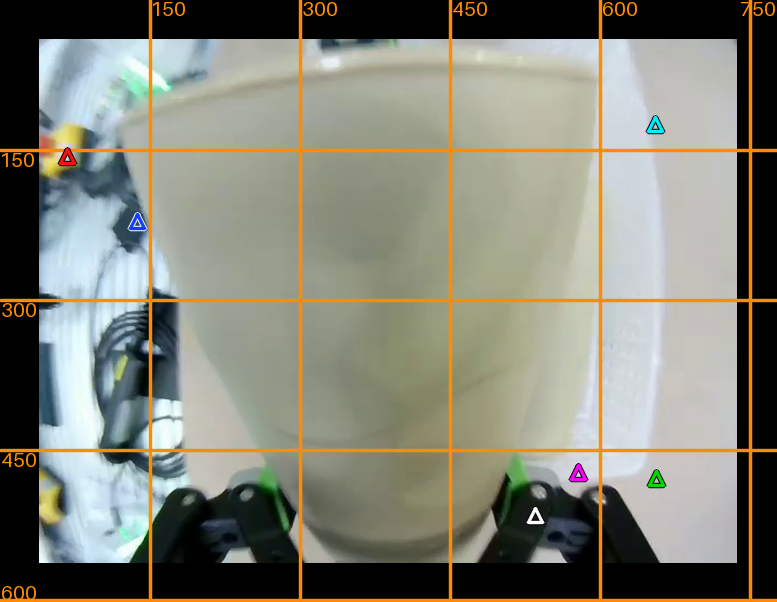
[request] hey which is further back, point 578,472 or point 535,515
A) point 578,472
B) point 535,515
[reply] A
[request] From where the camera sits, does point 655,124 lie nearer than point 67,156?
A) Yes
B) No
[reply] A
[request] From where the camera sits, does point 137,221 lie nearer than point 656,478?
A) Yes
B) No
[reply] B
